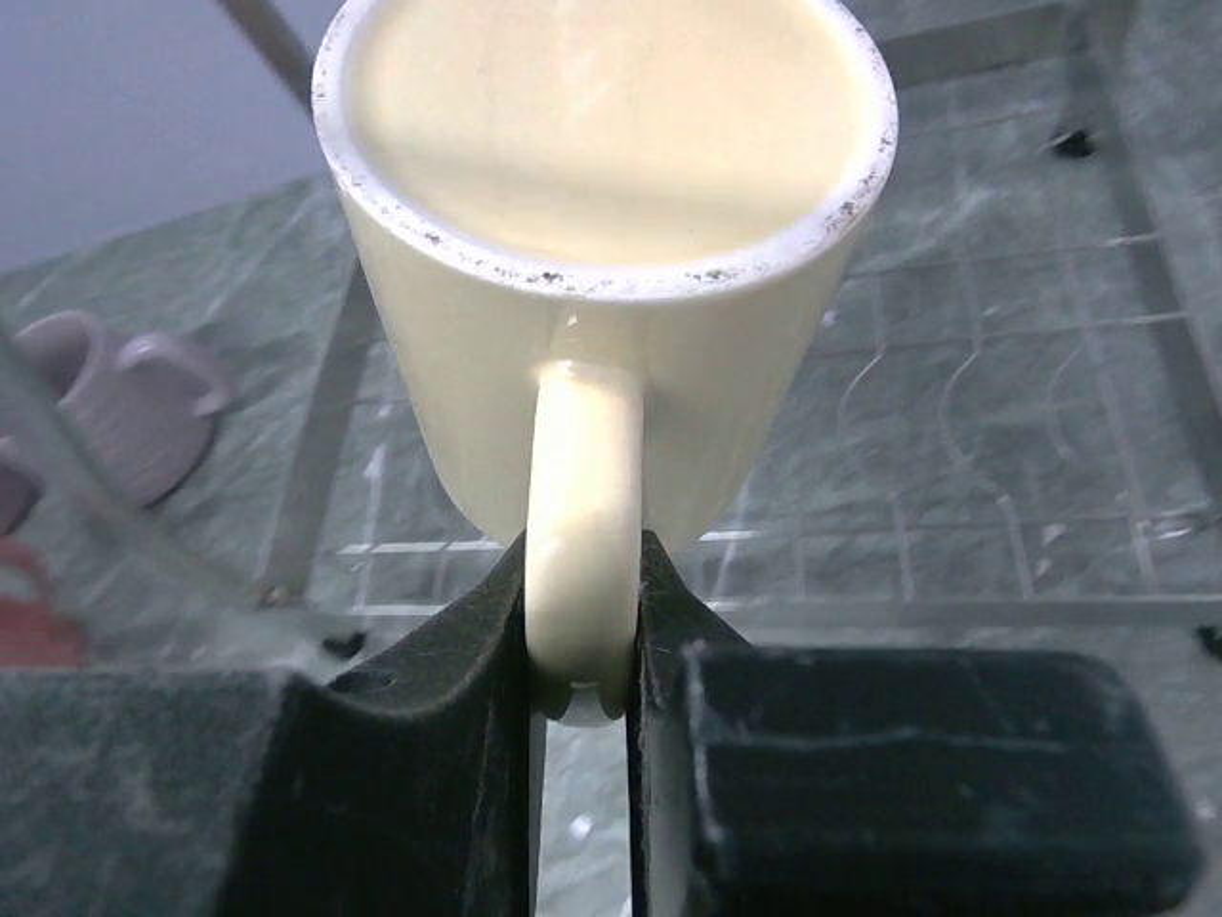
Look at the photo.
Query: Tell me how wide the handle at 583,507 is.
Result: Roughly 0.5in
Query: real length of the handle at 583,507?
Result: Roughly 1.7in
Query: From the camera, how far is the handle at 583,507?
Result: Roughly 3.6in
